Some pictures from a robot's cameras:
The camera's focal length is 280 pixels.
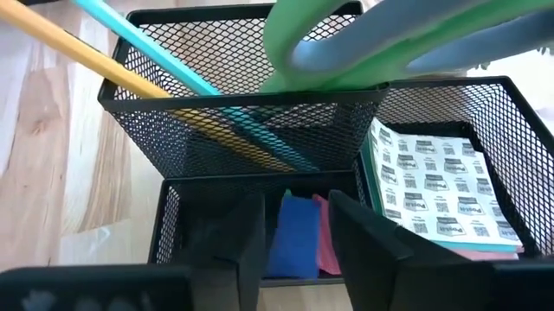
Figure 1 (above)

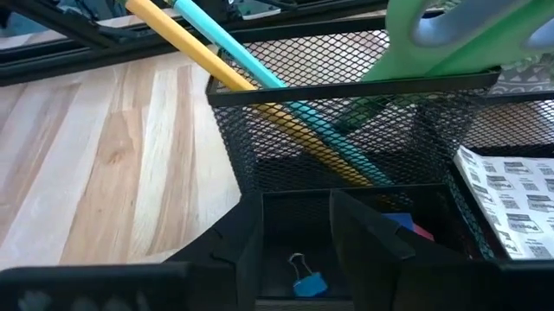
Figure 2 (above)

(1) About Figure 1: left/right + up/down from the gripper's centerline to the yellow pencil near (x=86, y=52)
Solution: Left 2.9 inches, up 2.2 inches
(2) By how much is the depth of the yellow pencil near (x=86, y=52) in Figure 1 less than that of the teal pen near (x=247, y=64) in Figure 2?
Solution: 0.8 inches
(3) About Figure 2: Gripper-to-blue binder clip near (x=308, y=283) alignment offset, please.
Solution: Right 0.2 inches, down 2.2 inches
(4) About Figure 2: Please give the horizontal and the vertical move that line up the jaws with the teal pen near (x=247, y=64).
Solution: Left 0.9 inches, up 2.0 inches
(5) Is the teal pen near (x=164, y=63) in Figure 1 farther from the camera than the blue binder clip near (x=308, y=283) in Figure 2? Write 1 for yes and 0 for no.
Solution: 0
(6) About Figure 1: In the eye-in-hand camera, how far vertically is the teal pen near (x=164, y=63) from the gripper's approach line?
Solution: Up 2.0 inches
